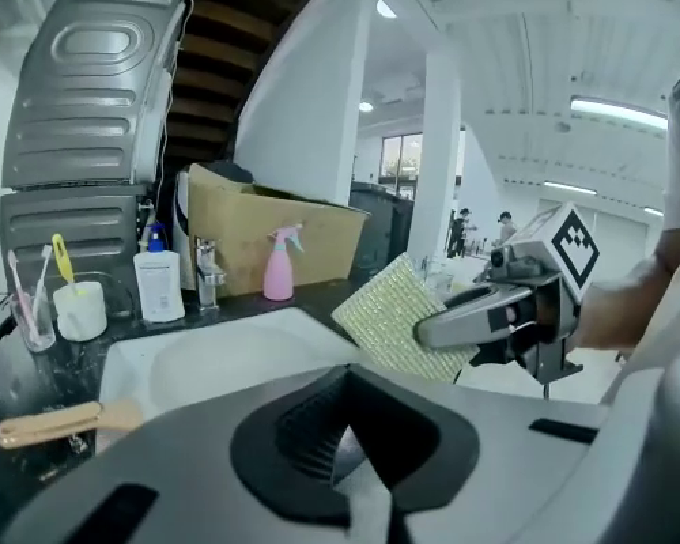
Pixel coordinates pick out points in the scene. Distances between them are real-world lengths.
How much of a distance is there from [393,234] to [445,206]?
0.459 meters

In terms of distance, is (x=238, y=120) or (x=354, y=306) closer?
(x=354, y=306)

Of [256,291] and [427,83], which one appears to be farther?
[427,83]

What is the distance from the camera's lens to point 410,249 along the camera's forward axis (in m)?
1.621

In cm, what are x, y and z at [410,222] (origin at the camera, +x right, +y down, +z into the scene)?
(60.2, -42.7, 168.8)

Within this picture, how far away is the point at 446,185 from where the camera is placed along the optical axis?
4.411ft

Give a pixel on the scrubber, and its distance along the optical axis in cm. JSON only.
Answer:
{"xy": [400, 320], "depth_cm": 18.1}

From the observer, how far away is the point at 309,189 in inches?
42.93

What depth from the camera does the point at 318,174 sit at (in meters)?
1.025

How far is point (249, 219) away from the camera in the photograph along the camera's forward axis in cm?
49.3

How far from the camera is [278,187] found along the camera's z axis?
4.357 feet

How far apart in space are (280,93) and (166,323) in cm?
173.3

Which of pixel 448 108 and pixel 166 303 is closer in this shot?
pixel 166 303

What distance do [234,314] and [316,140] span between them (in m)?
1.010

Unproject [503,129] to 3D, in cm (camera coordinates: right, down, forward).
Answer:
(248.9, -214.7, 223.1)

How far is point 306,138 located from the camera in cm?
106.9

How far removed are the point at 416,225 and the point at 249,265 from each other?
1.377 meters

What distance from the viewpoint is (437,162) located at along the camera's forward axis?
1.360m
